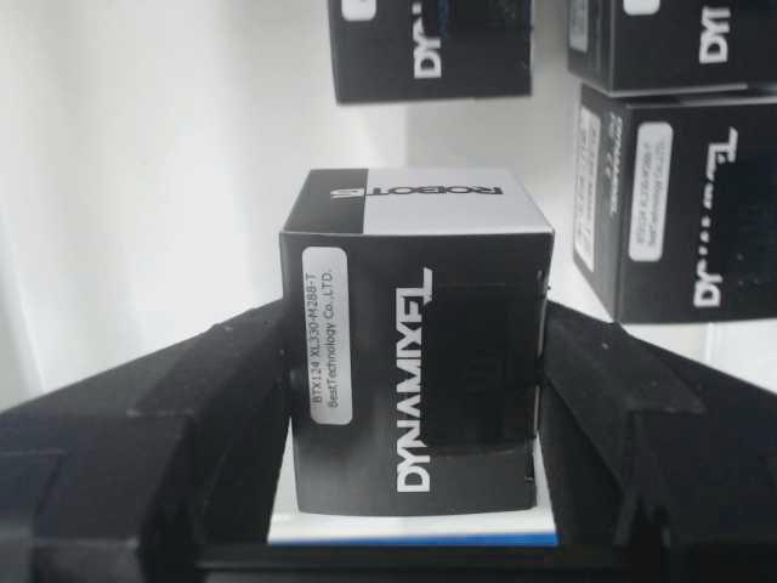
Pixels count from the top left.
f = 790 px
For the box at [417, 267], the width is 4.5 cm.
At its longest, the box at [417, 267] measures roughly 6.9 cm.
